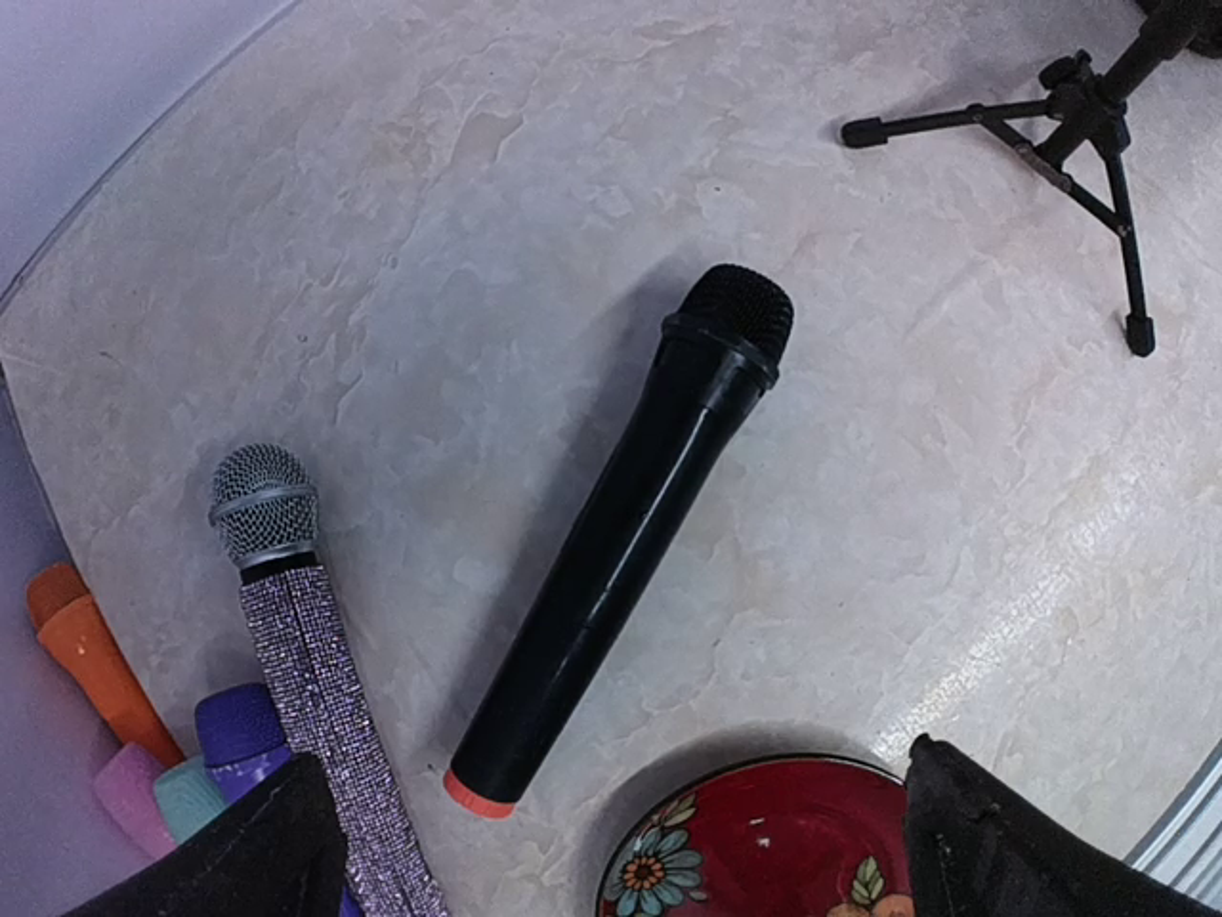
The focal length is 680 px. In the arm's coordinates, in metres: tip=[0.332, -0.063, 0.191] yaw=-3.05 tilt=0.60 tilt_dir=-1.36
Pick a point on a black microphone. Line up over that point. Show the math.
Black microphone: pixel (722, 342)
Spot straight below the gripper: (655, 643)
Error right in the image ≈ 0.028 m
Error up in the image ≈ 0.112 m
Image right, in the arm's axes = (cos(yaw), sin(yaw)) = (cos(-3.05), sin(-3.05)) = (-0.996, -0.091)
Image up, in the arm's axes = (-sin(yaw), cos(yaw)) = (0.091, -0.996)
Move = error right × image right + error up × image up = 0.028 × (-0.996, -0.091) + 0.112 × (0.091, -0.996) = (-0.018, -0.114) m
Target = tip + move = (0.332, -0.063) + (-0.018, -0.114) = (0.314, -0.177) m
Length of the move = √((-0.018)² + (-0.114)²) = 0.115 m
Lined up before the move (within 0.02 m)? 0.115 ≥ 0.02, so no
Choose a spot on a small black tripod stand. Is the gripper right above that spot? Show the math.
Small black tripod stand: pixel (1083, 100)
Spot straight below the gripper: (655, 643)
Error right in the image ≈ 0.200 m
Error up in the image ≈ 0.220 m
Image right, in the arm's axes = (cos(yaw), sin(yaw)) = (cos(-3.05), sin(-3.05)) = (-0.996, -0.091)
Image up, in the arm's axes = (-sin(yaw), cos(yaw)) = (0.091, -0.996)
Move = error right × image right + error up × image up = 0.200 × (-0.996, -0.091) + 0.220 × (0.091, -0.996) = (-0.179, -0.237) m
Target = tip + move = (0.332, -0.063) + (-0.179, -0.237) = (0.153, -0.300) m
Length of the move = √((-0.179)² + (-0.237)²) = 0.297 m
Lined up (within 0.02 m)? 0.297 ≥ 0.02, so no
